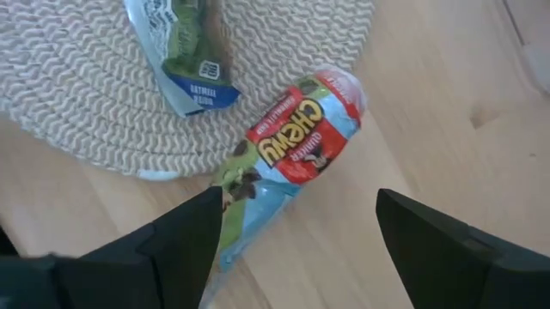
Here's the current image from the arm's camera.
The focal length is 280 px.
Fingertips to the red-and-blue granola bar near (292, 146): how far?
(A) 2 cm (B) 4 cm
A
